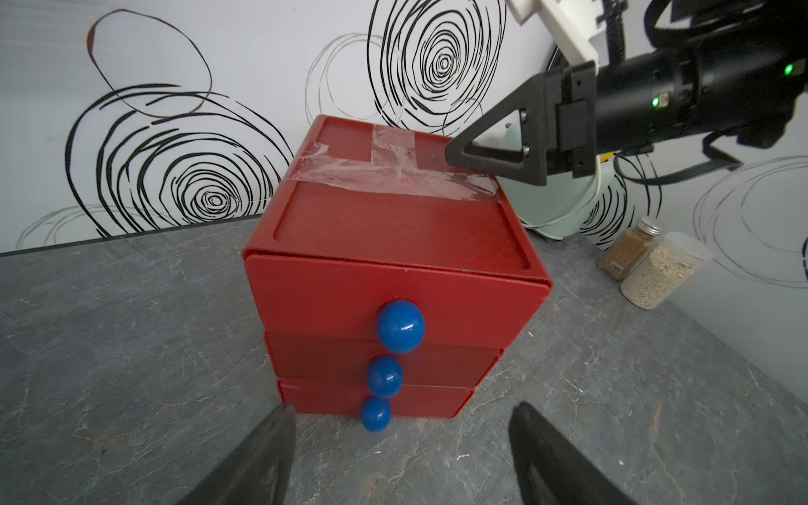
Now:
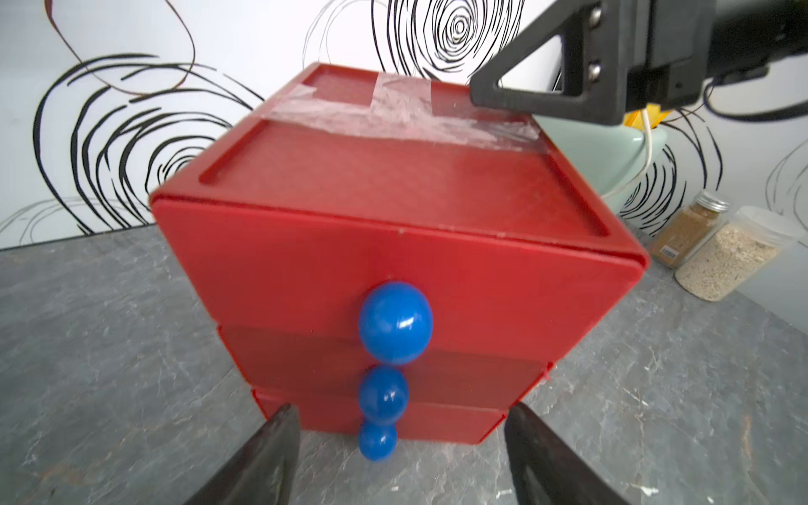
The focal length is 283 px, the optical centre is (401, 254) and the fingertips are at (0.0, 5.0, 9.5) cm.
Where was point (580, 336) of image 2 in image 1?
[517, 332]
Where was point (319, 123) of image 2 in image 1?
[337, 181]
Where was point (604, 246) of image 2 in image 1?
[526, 275]
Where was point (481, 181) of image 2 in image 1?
[452, 227]
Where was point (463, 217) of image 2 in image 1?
[441, 257]
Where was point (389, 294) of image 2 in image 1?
[396, 308]
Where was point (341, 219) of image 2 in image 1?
[367, 263]
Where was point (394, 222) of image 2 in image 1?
[401, 264]
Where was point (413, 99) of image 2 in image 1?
[402, 153]
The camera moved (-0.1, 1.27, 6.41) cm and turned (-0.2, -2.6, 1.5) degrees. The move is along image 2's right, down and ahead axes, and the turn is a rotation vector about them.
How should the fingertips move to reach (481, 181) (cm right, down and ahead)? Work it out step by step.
In image 1: (452, 227)
Lens distortion: small
Without the rotation = (452, 227) rotated by (0.2, 2.6, -1.5) degrees = (465, 224)
Disparity in y = 224 - 181 = 43 px
Pixels from centre = 224 - 254 = -30 px
Depth = (focal length * move down - pixels from centre * move ahead) / disparity = (283 * 1.27 - (-30) * 6.41) / 43 = (359.41 - (-192.3)) / 43 = 551.71 / 43 = 12.8 cm
Right of the camera ≈ 3.6 cm
Down from the camera ≈ -3.1 cm
Offset = (right, down, depth) - fingertips = (3.6, -3.1, 12.8) - (0.0, 5.0, 9.5) = (3.6, -8.1, 3.3) cm
If I closed now, would that point be between the fingertips? no
